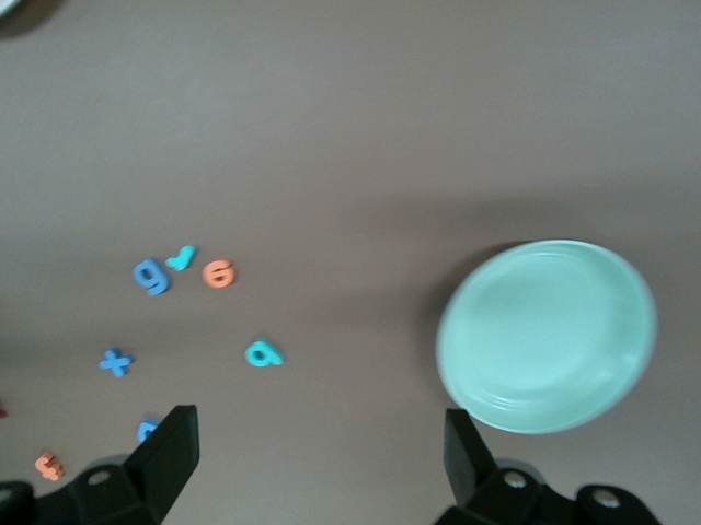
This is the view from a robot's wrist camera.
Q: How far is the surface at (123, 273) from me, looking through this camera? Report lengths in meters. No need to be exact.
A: 0.40
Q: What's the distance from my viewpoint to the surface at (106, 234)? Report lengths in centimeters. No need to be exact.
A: 39
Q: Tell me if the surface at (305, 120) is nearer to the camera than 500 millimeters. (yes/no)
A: yes
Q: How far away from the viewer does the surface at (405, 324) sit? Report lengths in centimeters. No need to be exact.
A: 41
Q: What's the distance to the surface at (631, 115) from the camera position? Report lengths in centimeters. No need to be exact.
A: 36
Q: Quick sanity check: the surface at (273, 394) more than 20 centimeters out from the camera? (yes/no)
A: yes
